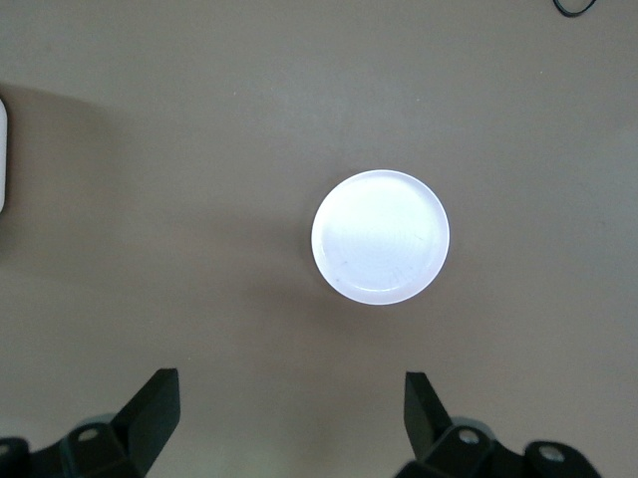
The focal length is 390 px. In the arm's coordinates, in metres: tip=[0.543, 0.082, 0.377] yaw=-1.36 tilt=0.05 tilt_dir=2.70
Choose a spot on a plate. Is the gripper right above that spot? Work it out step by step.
Plate: pixel (381, 237)
Where the gripper would land: (319, 242)
Gap right in the image ≈ 0.085 m
Gap up in the image ≈ 0.005 m
Image right, in the arm's axes = (cos(yaw), sin(yaw)) = (cos(-1.36), sin(-1.36)) = (0.209, -0.978)
Image up, in the arm's axes = (-sin(yaw), cos(yaw)) = (0.978, 0.209)
Move = gap right × image right + gap up × image up = 0.085 × (0.209, -0.978) + 0.005 × (0.978, 0.209) = (0.023, -0.082) m
Target = tip + move = (0.543, 0.082) + (0.023, -0.082) = (0.566, 0.000) m
Length of the move = √(0.023² + (-0.082)²) = 0.085 m
Lined up (within 0.02 m)? 0.085 ≥ 0.02, so no
